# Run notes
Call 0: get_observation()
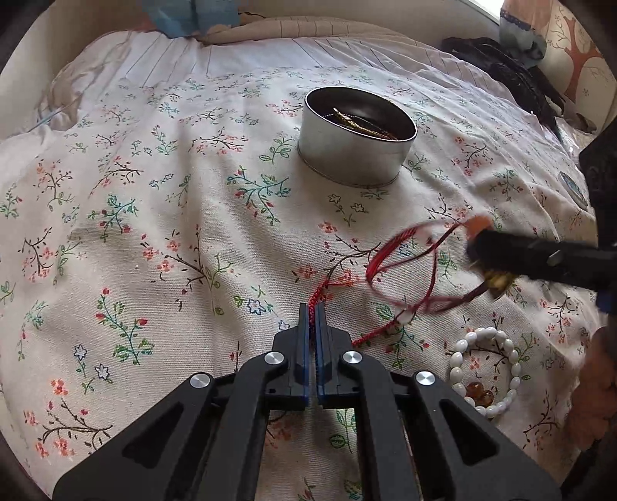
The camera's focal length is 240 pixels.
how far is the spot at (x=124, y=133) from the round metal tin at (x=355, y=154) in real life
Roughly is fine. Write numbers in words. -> thirty-one centimetres
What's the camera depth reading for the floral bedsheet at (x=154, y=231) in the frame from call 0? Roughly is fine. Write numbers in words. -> fourteen centimetres
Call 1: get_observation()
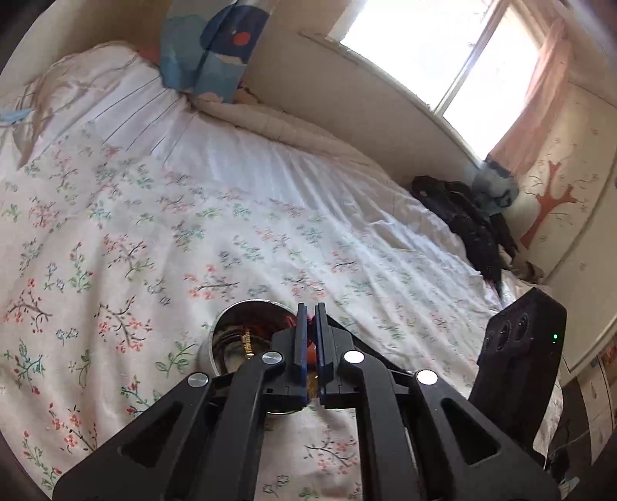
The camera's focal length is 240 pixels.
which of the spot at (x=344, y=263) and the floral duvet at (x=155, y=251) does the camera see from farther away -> the spot at (x=344, y=263)
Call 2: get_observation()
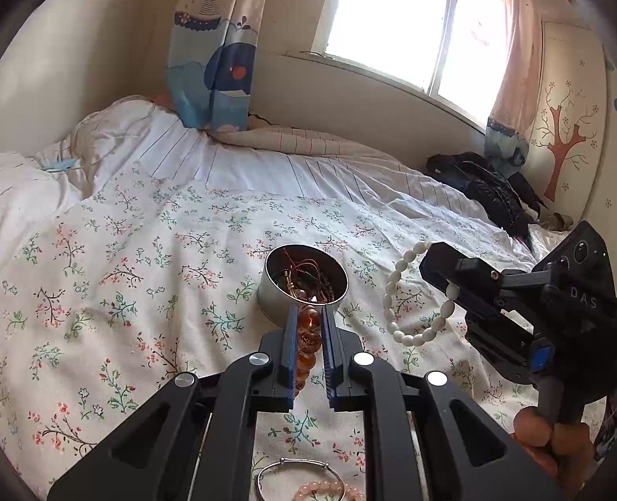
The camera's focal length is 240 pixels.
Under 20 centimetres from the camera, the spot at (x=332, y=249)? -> no
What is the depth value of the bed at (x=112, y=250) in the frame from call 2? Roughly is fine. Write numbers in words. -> twenty-six centimetres
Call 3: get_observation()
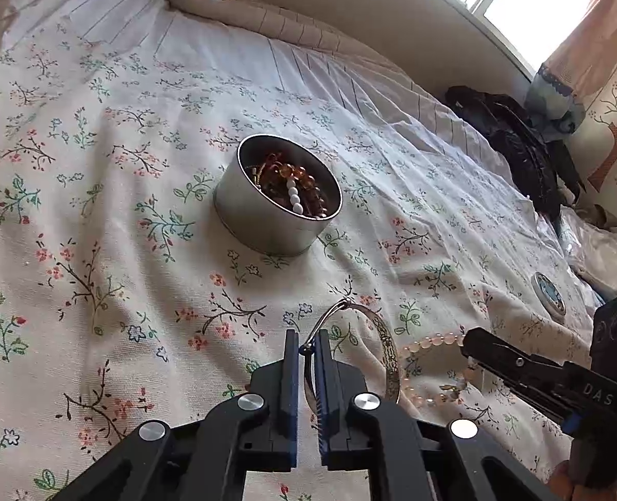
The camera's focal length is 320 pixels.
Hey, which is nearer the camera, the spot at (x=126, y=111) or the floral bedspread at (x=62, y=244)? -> the floral bedspread at (x=62, y=244)
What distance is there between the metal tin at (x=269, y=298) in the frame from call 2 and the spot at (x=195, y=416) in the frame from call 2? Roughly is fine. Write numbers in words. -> twenty centimetres
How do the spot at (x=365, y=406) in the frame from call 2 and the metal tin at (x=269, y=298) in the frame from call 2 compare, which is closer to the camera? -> the spot at (x=365, y=406) in the frame from call 2
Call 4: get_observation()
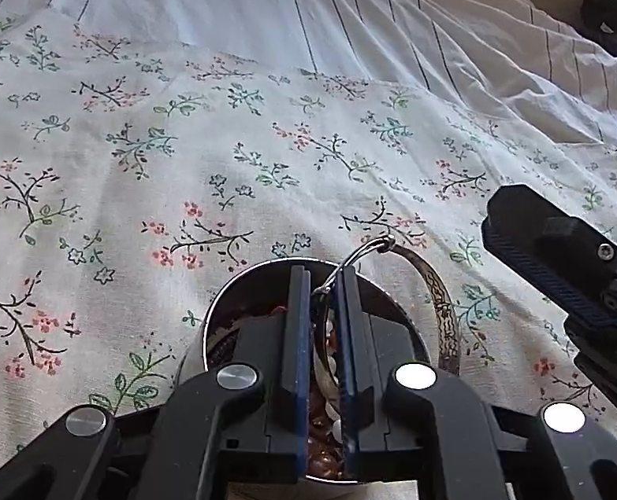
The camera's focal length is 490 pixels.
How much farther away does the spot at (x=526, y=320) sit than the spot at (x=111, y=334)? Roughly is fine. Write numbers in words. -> six centimetres
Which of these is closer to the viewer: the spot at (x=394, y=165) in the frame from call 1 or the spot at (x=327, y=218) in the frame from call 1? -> the spot at (x=327, y=218) in the frame from call 1
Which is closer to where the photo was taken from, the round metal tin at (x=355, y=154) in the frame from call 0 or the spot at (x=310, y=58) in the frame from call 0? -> the round metal tin at (x=355, y=154) in the frame from call 0
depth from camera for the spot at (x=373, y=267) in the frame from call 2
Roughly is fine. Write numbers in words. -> thirty-five centimetres
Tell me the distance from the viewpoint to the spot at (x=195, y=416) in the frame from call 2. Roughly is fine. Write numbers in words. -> five centimetres
